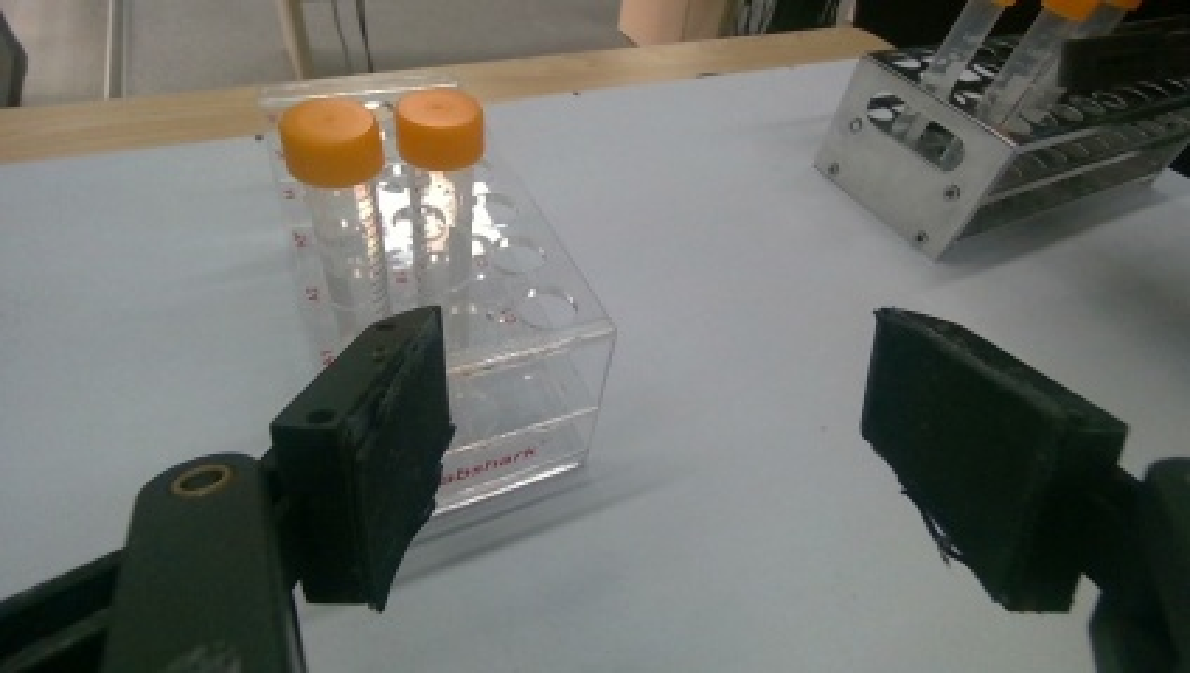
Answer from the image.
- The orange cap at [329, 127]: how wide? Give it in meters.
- 0.020 m
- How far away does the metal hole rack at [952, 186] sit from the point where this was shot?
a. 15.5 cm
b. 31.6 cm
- b. 31.6 cm
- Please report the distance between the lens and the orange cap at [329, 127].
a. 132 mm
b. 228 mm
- a. 132 mm
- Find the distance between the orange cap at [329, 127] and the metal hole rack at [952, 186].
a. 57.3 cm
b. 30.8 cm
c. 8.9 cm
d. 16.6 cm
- b. 30.8 cm
